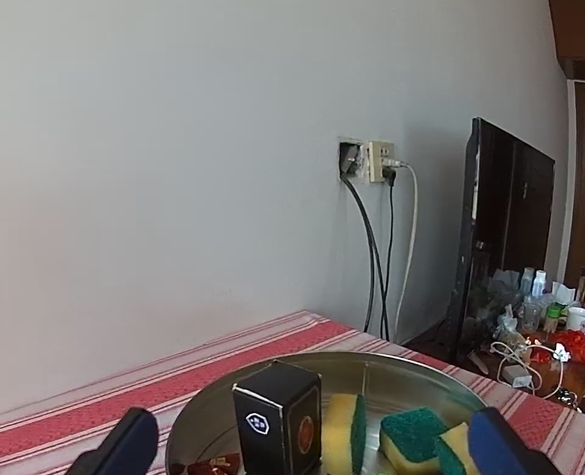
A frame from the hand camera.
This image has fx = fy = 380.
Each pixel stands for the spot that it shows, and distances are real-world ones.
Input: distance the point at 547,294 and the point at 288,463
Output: 1249 mm
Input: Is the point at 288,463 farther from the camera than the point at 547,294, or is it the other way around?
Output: the point at 547,294
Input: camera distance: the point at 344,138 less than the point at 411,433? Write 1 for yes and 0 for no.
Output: 0
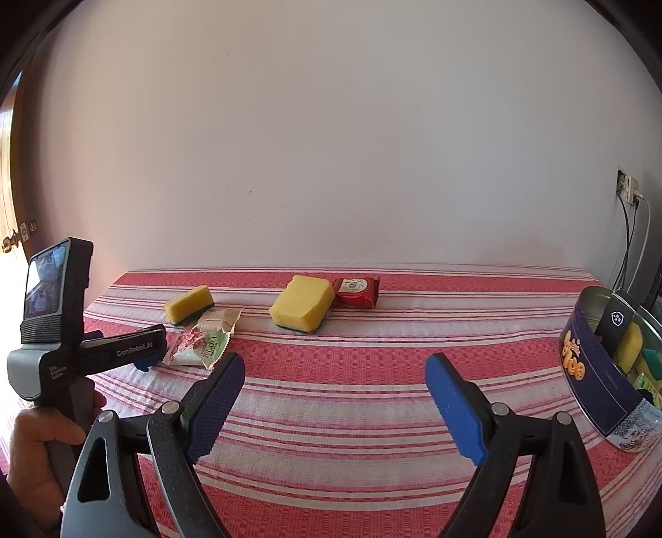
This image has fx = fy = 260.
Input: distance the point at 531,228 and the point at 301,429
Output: 542 mm
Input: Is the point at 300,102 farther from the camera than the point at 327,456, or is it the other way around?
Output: the point at 300,102
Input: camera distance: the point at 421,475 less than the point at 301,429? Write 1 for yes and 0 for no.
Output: 1
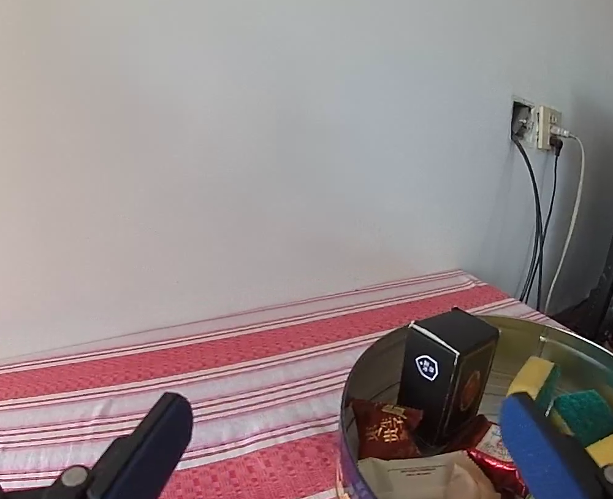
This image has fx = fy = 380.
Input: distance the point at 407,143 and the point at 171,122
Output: 307 mm
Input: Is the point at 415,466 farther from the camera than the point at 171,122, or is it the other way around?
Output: the point at 171,122
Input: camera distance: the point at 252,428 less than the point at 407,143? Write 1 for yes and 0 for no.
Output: 1
